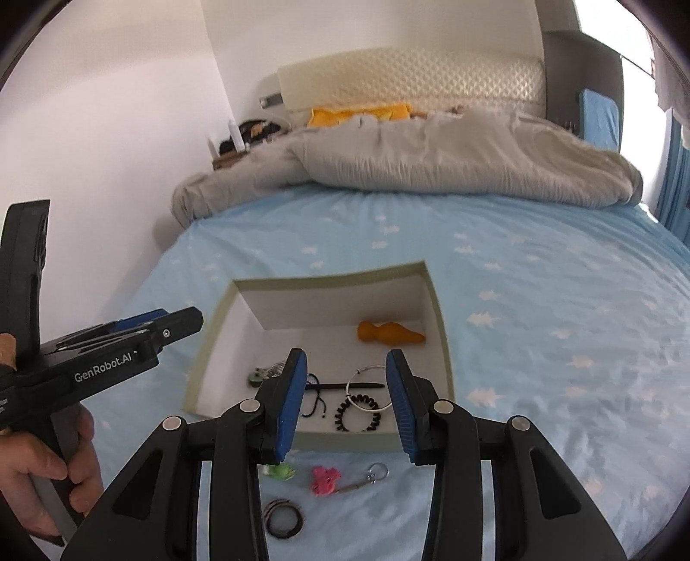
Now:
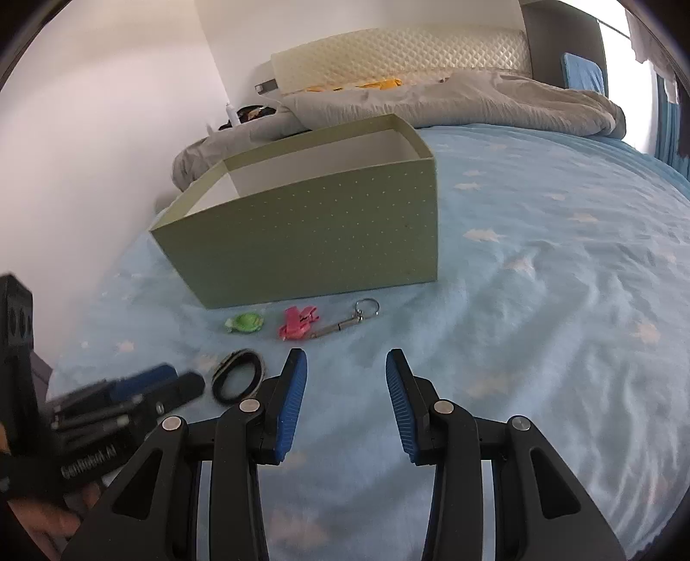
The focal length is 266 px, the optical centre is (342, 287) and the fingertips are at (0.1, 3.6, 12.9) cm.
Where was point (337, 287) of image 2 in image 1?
[354, 445]
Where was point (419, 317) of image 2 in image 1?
[417, 483]
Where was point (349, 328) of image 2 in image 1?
[365, 486]
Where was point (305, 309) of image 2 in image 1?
[330, 470]
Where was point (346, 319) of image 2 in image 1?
[362, 480]
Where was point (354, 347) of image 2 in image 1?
[368, 502]
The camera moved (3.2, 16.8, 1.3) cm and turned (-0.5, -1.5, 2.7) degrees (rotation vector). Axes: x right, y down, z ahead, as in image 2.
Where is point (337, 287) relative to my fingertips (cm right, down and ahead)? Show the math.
In image 1: (354, 445)
Lens distortion: too large to triangulate
Depth ≈ 22.0 cm
Right of the camera ≈ -0.3 cm
Down from the camera ≈ -0.1 cm
From the fingertips = (right, down, depth) - fingertips = (-0.3, -0.1, 22.0) - (0.1, 3.6, 12.9) = (-0.4, -3.7, 9.1) cm
Between the fingers? no
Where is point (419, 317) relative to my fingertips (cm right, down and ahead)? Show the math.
In image 1: (417, 483)
Lens distortion: too large to triangulate
Depth ≈ 19.0 cm
Right of the camera ≈ 5.8 cm
Down from the camera ≈ 2.2 cm
From the fingertips = (right, down, depth) - fingertips = (5.8, 2.2, 19.0) - (0.1, 3.6, 12.9) = (5.7, -1.4, 6.1) cm
Between the fingers? no
